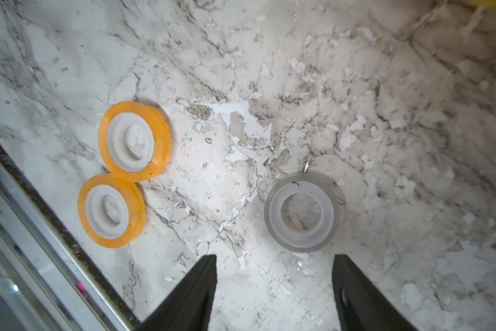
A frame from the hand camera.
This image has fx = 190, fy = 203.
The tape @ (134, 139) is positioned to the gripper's left.
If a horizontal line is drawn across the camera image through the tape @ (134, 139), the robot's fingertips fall below it.
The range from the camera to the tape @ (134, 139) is 14.3 centimetres.
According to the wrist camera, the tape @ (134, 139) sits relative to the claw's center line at 3.6 centimetres up.
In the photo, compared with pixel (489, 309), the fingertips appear higher.
